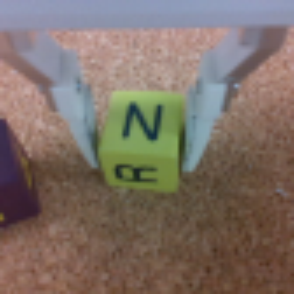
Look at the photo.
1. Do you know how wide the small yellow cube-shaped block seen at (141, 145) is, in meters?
It's about 0.034 m across.
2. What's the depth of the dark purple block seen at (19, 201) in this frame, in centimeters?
Roughly 16.0 cm from the viewpoint.
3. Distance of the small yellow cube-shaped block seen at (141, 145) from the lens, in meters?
It's roughly 0.159 m from the lens.
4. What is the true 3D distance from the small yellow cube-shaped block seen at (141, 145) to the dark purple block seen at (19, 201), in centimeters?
roughly 5.8 cm
